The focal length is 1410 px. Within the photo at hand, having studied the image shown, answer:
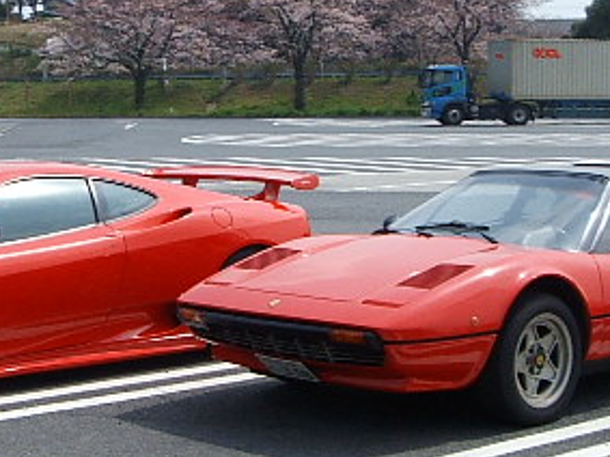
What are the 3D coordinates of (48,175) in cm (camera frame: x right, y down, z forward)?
(-146, -30, 799)

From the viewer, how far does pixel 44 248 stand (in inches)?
299

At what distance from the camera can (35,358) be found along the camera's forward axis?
7.54 metres

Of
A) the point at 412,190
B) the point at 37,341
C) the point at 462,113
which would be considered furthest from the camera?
the point at 462,113

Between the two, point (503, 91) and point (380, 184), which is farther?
point (503, 91)

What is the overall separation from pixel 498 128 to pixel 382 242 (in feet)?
162

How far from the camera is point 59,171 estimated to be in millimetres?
8137

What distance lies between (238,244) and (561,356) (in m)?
2.38

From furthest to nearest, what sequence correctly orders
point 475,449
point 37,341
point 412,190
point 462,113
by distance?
point 462,113, point 412,190, point 37,341, point 475,449

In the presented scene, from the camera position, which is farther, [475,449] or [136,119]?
[136,119]

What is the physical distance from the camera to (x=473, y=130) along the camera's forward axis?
2125 inches

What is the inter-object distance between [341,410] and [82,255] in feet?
5.61

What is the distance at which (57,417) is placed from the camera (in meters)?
6.90

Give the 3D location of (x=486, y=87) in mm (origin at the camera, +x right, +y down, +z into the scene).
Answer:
(8255, -6458, 65370)

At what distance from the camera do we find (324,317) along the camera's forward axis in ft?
21.0

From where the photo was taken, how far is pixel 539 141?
149 feet

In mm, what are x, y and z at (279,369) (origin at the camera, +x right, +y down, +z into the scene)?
(-124, 671, 6705)

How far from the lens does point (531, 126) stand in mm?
59001

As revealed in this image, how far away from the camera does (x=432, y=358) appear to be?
20.8ft

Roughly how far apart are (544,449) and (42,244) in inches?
115

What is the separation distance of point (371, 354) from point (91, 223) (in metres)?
2.32

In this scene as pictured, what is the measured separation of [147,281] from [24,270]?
87 centimetres

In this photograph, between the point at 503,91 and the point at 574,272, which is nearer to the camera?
the point at 574,272
